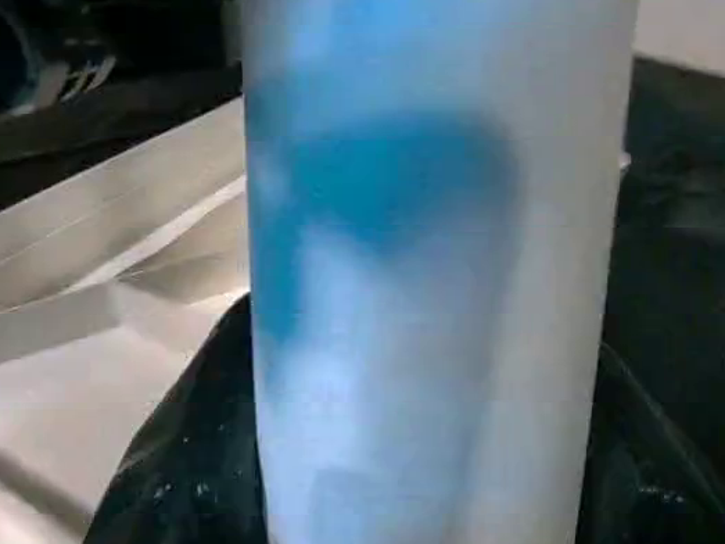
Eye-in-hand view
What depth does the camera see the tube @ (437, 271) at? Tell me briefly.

2.2 inches, roughly.

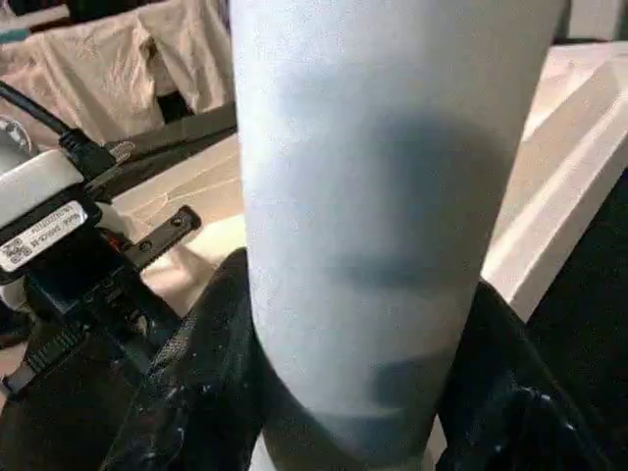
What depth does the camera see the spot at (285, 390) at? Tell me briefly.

2.7 inches, roughly.

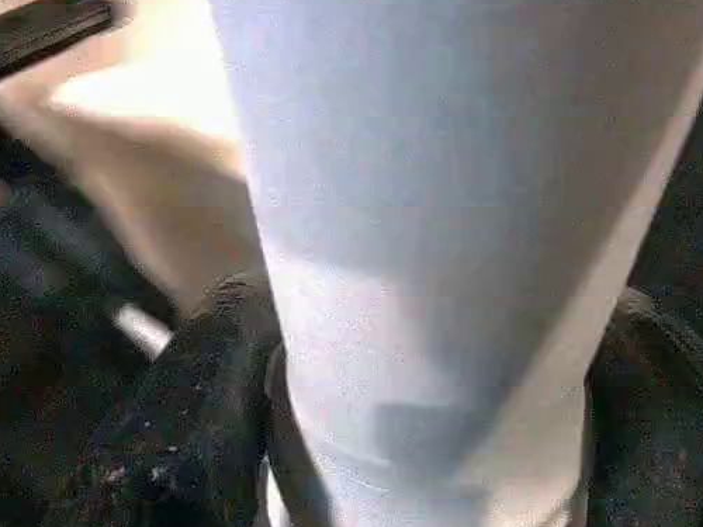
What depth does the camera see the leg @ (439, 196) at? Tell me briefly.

1.8 inches, roughly.

